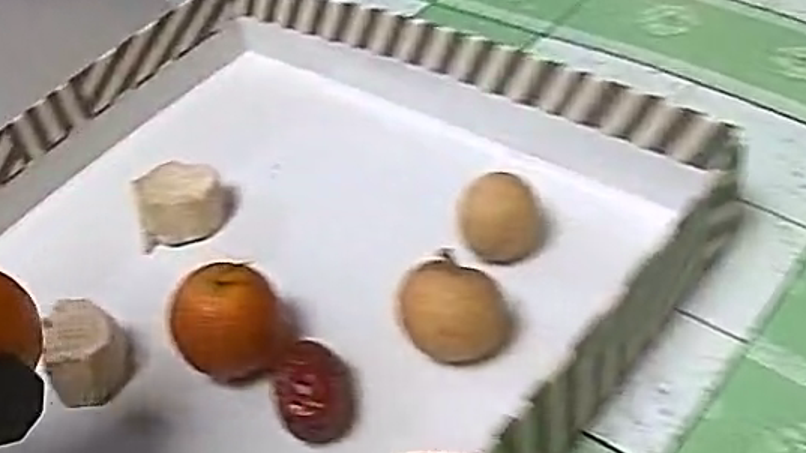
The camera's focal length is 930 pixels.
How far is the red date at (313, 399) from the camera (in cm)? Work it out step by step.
Real size ≈ 2.6 cm
Endpoints: (313, 341), (313, 443)
Apparent size = 443 - 341 = 102 px
Distance from the camera = focal length × real size / apparent size = 930 × 2.6 / 102 = 23.7 cm
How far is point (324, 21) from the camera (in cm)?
32.5
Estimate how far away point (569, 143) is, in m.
0.28
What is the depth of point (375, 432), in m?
0.23
